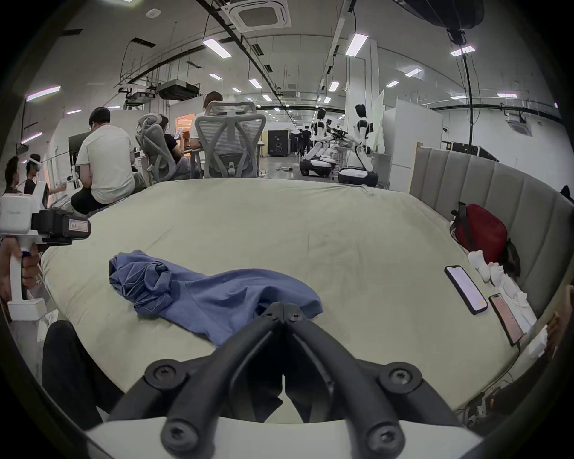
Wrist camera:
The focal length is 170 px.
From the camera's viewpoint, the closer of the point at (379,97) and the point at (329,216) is the point at (329,216).
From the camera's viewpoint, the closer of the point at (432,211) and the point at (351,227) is the point at (351,227).
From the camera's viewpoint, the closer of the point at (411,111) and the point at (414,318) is the point at (414,318).
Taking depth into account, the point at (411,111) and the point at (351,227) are 308 cm apart.
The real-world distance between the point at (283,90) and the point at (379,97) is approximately 557 cm.
